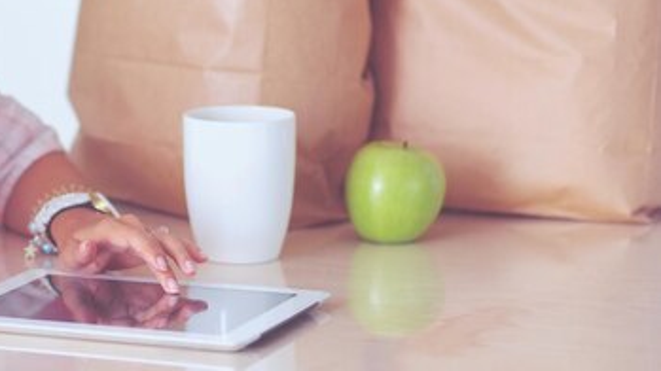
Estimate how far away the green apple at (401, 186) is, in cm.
259.5
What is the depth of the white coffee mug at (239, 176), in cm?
252.9
